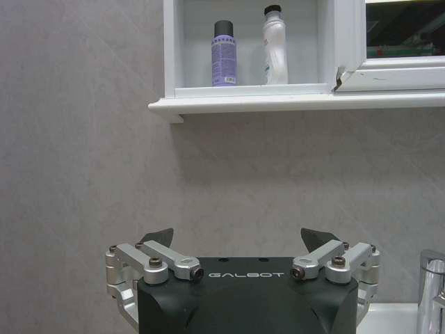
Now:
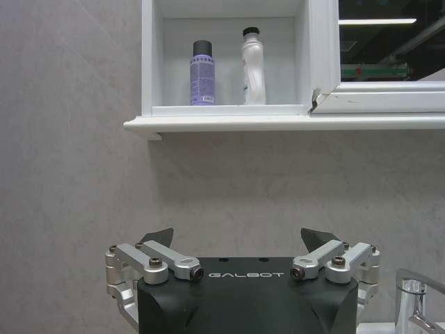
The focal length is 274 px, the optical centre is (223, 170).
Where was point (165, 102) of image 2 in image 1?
[187, 84]
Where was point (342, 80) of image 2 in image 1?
[367, 57]
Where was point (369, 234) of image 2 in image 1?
[393, 216]
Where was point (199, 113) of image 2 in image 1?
[221, 94]
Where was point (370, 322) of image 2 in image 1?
[391, 302]
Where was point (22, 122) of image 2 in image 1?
[50, 108]
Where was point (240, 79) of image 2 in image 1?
[262, 59]
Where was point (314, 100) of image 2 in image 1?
[338, 78]
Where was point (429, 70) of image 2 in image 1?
out of view
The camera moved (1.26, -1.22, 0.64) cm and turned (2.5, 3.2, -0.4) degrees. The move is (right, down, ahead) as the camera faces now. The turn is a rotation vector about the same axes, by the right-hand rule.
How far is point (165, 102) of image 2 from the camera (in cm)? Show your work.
Match in image 1: (187, 84)
Lens distortion: small
Without the rotation = (187, 84) rotated by (-2.5, -3.2, 0.4) degrees = (172, 96)
Parallax in x = 172 - 165 = 7 px, too small to triangulate
Depth ≈ 54.5 cm
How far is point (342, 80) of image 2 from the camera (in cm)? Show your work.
Match in image 1: (367, 57)
Lens distortion: small
Without the rotation = (367, 57) rotated by (-2.5, -3.2, 0.4) degrees = (347, 74)
Parallax in y = 74 - 80 = -6 px, too small to triangulate
Depth ≈ 46.6 cm
